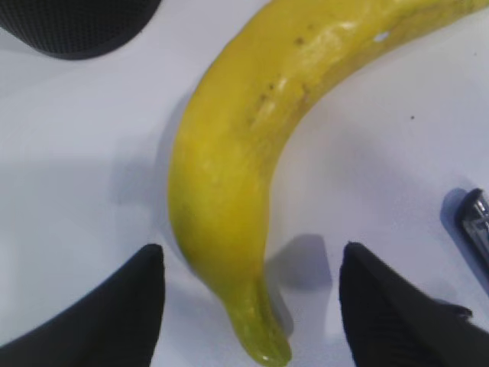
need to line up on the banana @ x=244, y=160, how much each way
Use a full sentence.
Aiming the tool tip at the banana @ x=244, y=160 without moving forward requires 0.2 cm left and 3.6 cm up.

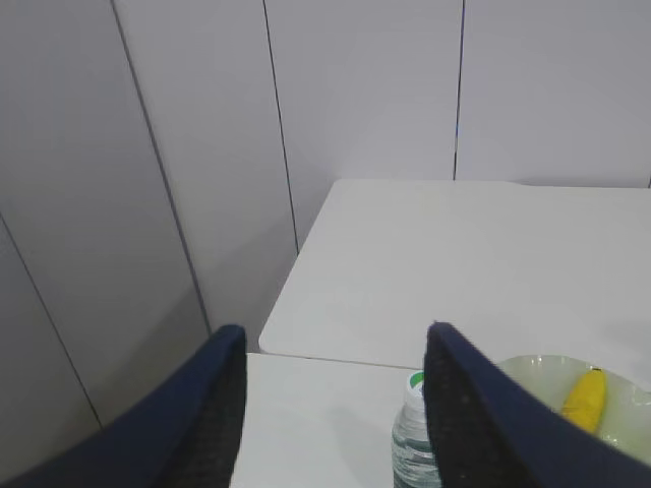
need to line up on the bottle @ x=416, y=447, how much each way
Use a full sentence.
Aiming the tool tip at the bottle @ x=416, y=447 without moving forward requires 7.1 cm right and 24.8 cm down.

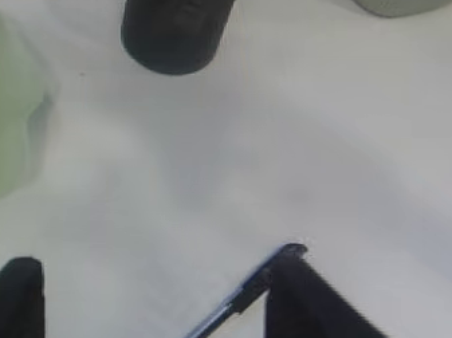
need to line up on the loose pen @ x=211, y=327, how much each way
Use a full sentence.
Aiming the tool tip at the loose pen @ x=211, y=327 without moving forward requires 3.6 cm right and 18.3 cm down.

